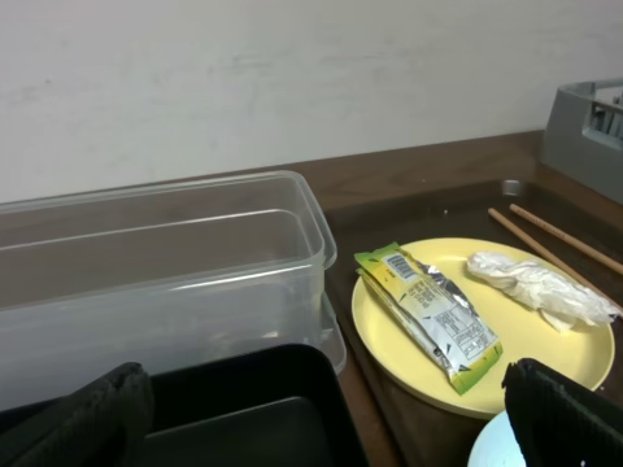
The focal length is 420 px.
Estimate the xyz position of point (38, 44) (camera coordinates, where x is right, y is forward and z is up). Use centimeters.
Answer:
(-30.3, 47.4, 21.0)

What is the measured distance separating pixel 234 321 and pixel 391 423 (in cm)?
11.4

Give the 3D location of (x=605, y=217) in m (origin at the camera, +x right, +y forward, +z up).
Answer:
(0.321, 0.447, 0.018)

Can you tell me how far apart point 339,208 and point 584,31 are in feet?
1.578

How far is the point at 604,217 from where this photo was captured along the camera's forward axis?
1.465ft

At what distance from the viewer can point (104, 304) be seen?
227mm

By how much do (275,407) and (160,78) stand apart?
1.381ft

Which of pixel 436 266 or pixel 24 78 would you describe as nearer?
pixel 436 266

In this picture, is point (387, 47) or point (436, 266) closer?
point (436, 266)

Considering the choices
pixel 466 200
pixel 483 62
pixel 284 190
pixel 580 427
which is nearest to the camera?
pixel 580 427

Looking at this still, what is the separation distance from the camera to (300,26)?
522mm

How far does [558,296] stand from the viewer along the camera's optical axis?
30.5 centimetres

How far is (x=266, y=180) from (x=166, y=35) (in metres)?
0.284

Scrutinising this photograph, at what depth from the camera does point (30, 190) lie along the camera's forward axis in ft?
1.806

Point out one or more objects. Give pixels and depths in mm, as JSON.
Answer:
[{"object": "white scrap", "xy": [541, 286], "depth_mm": 315}]

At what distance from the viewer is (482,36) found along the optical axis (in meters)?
0.578

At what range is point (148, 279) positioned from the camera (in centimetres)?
37.1

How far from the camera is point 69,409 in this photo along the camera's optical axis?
73 millimetres
